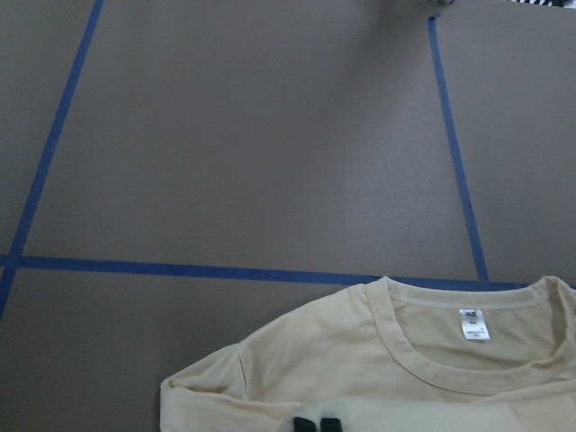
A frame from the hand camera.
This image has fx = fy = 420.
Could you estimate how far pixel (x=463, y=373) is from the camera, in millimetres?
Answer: That's 332 millimetres.
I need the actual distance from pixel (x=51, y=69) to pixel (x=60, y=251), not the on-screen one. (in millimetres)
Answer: I get 207 millimetres.
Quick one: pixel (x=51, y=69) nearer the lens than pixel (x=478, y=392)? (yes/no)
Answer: no
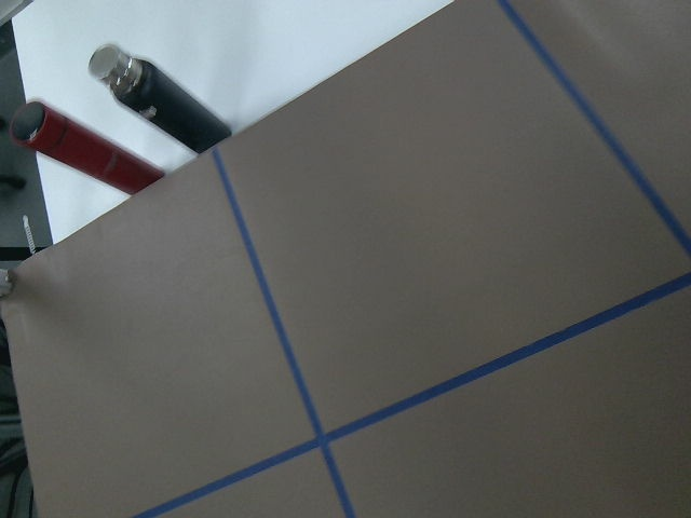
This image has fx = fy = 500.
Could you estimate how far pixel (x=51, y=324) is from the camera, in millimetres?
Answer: That's 696 millimetres.
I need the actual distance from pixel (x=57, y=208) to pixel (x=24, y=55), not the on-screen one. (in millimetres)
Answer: I get 393 millimetres.
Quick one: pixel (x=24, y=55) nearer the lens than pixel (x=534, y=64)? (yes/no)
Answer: no
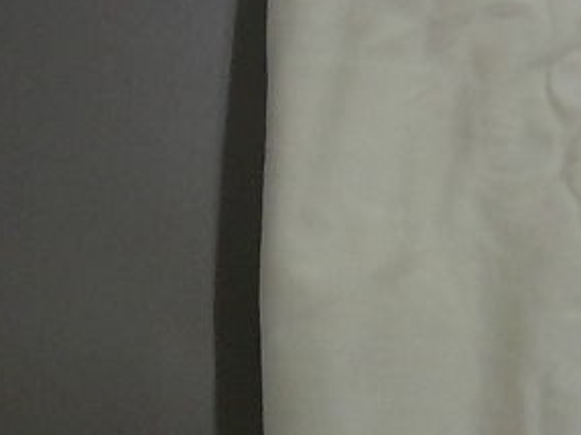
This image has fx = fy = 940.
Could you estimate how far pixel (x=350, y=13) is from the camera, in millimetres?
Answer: That's 254 millimetres.
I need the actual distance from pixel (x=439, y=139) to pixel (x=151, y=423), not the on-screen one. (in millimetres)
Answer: I get 106 millimetres.
